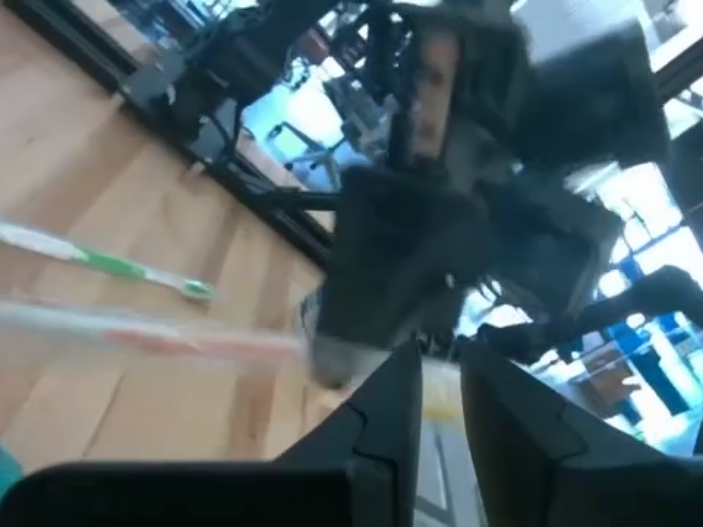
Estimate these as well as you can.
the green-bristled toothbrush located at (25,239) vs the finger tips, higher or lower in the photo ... Higher.
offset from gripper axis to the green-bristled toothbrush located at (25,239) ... Left: 28cm, then down: 4cm.
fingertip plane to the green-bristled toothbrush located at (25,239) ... 23cm.
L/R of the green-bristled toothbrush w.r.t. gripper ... Left.
